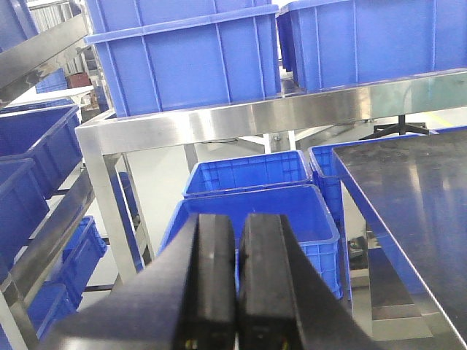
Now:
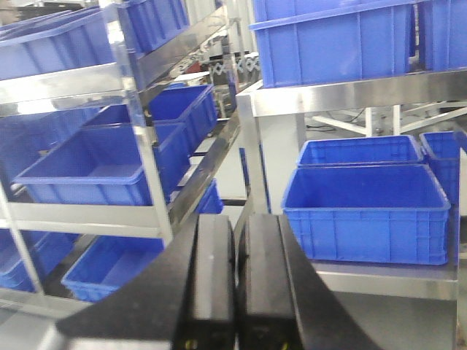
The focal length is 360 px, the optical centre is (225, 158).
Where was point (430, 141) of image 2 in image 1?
[318, 155]
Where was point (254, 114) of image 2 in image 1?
[102, 152]
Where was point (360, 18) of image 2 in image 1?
[220, 30]
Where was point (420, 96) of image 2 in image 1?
[296, 121]
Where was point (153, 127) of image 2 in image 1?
out of view
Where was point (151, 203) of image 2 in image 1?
out of view
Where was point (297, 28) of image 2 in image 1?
[146, 41]
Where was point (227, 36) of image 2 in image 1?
[91, 49]
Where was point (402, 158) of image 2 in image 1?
[293, 175]
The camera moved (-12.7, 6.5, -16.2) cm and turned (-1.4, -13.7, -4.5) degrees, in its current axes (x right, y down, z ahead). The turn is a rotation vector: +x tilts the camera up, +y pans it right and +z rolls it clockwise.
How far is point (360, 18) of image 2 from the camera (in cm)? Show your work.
Same point in image 1: (220, 30)
Lens distortion: small
Without the rotation = (220, 30) rotated by (1.4, 13.7, 4.5) degrees = (319, 20)
Disparity in x = 319 − 360 = -41 px
Pixels from centre = 319 − 225 = 94 px
Depth = (focal length × move right − pixels from centre × move ahead) ÷ disparity = (360 × (-12.7) − 94 × (-16.2)) ÷ (-41) = (-4572 − (-1522.8)) ÷ (-41) = -3049.2 ÷ (-41) = 74.4 cm
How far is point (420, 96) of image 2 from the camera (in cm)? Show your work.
Same point in image 1: (296, 121)
Lens distortion: small
Without the rotation = (296, 121) rotated by (1.4, 13.7, 4.5) degrees = (395, 118)
Disparity in x = 395 − 420 = -25 px
Pixels from centre = 395 − 225 = 170 px
Depth = (focal length × move right − pixels from centre × move ahead) ÷ disparity = (360 × (-12.7) − 170 × (-16.2)) ÷ (-25) = (-4572 − (-2754)) ÷ (-25) = -1818 ÷ (-25) = 72.7 cm
